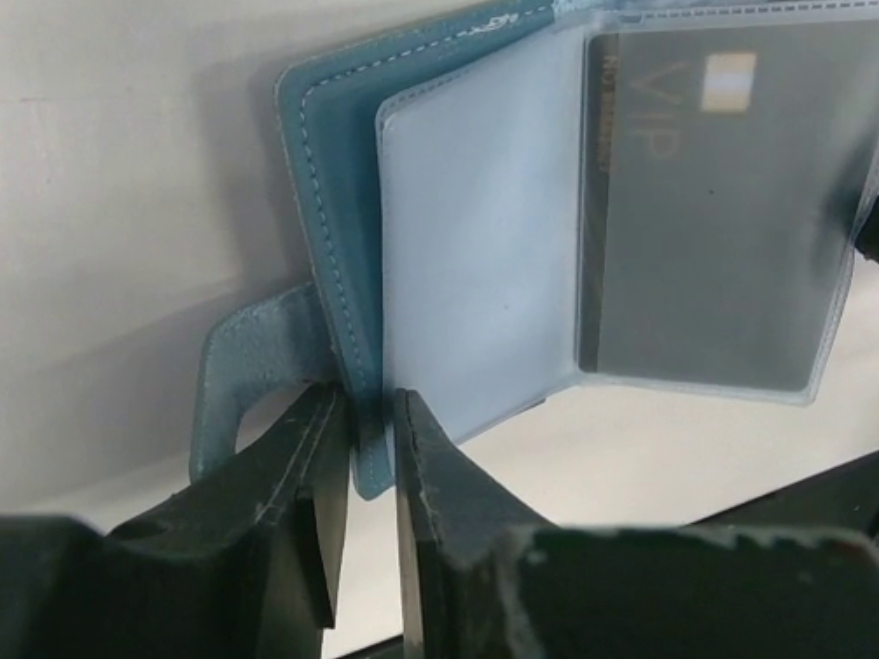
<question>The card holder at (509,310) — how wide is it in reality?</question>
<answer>~9cm.</answer>
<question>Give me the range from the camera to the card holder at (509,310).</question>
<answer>~15cm.</answer>
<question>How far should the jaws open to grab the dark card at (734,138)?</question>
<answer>~5cm.</answer>
